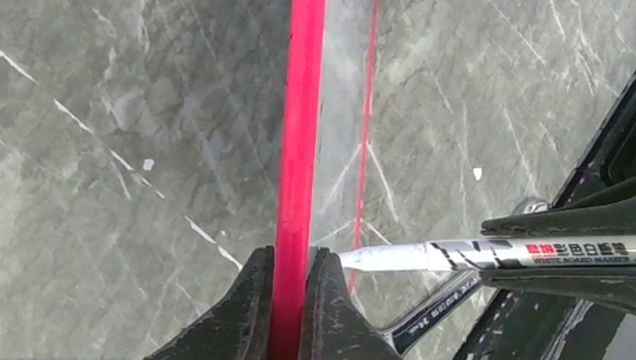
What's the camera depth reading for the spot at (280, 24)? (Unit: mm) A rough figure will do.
387
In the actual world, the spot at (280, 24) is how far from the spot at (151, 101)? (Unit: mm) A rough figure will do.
99
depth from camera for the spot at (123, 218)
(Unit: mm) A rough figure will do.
339
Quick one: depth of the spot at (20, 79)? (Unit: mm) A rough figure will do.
320
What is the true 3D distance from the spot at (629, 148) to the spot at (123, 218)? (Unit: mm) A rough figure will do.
424
